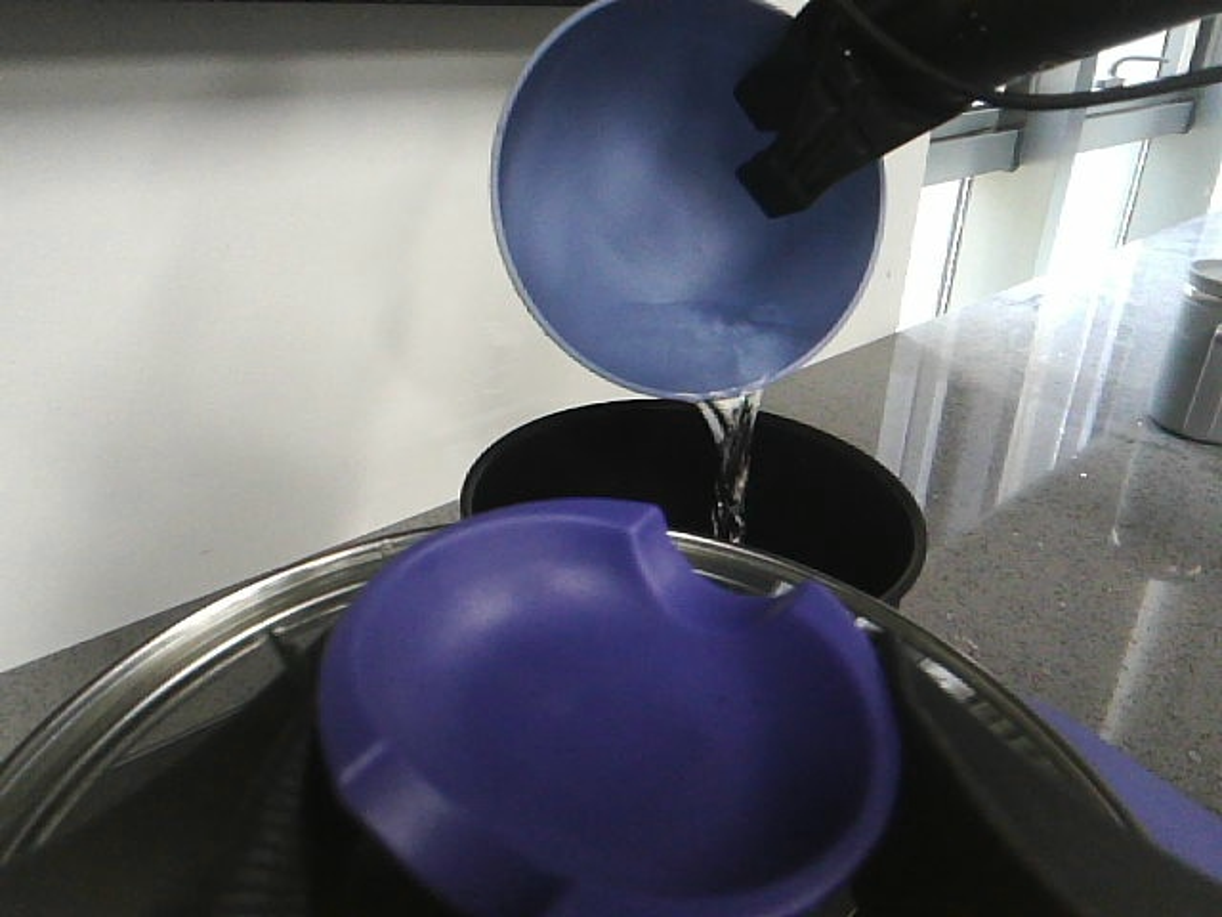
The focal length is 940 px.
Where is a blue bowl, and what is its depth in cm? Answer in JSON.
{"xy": [642, 256], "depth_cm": 38.8}
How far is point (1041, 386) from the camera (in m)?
0.821
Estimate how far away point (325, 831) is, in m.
0.082
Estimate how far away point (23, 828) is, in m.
0.128
